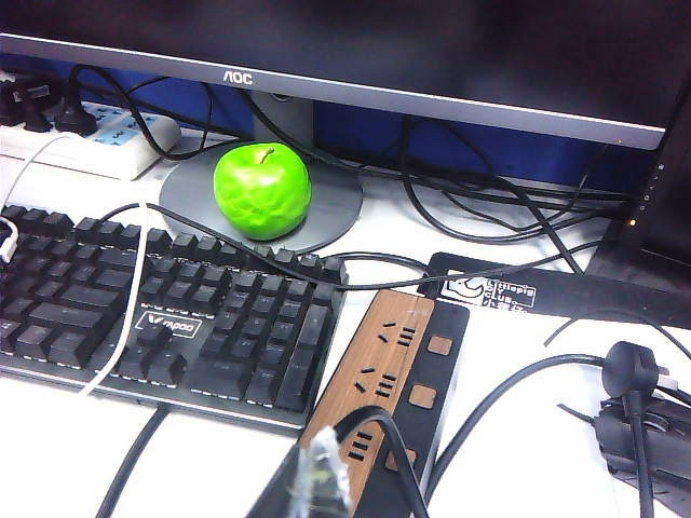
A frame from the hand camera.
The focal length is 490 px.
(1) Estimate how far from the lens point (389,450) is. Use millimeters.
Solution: ~263 millimeters.
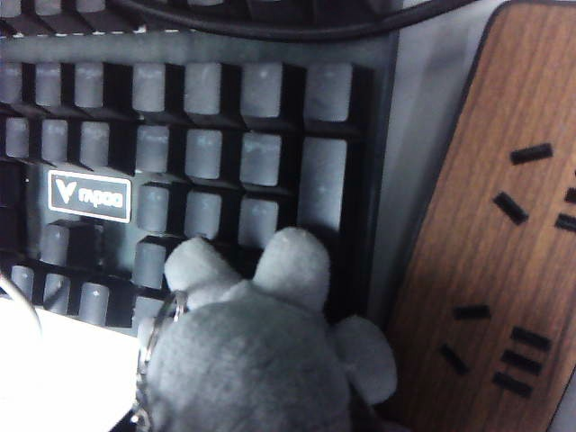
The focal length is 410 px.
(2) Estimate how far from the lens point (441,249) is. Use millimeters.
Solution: ~108 millimeters.
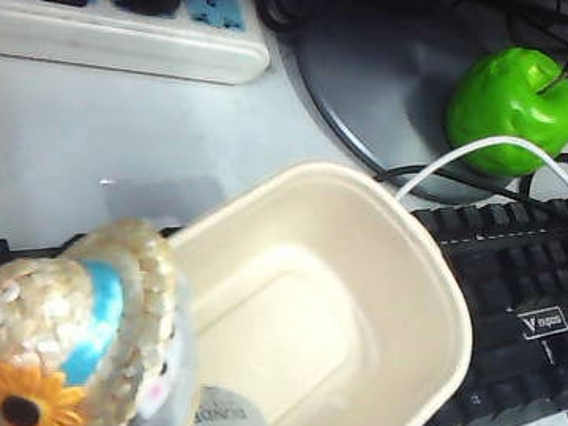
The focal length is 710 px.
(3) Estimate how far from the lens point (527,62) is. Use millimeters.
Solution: ~453 millimeters.
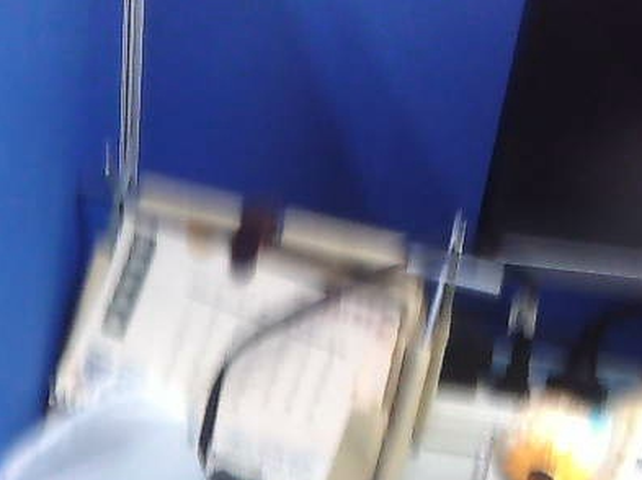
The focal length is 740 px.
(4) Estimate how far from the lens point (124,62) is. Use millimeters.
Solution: ~517 millimeters.
